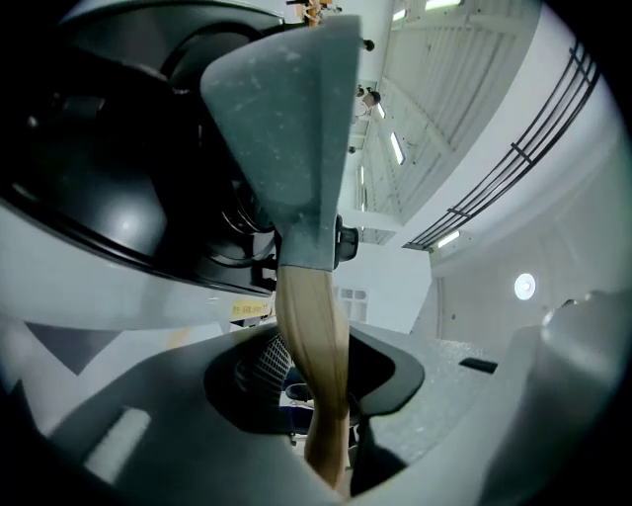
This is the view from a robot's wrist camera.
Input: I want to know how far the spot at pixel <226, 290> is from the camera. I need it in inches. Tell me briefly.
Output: The spot at pixel <226, 290> lies at roughly 3.9in from the camera.
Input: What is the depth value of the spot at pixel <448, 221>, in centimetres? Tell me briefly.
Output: Looking through the camera, the spot at pixel <448, 221> is about 235.3cm away.
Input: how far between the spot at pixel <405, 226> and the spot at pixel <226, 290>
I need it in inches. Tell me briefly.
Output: As the crow flies, the spot at pixel <405, 226> to the spot at pixel <226, 290> is 120.4in.
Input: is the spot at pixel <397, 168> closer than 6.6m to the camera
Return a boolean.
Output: True
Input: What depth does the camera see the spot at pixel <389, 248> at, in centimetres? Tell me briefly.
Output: In this image, the depth of the spot at pixel <389, 248> is roughly 338.4cm.
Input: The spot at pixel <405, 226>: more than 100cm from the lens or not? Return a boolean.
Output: True
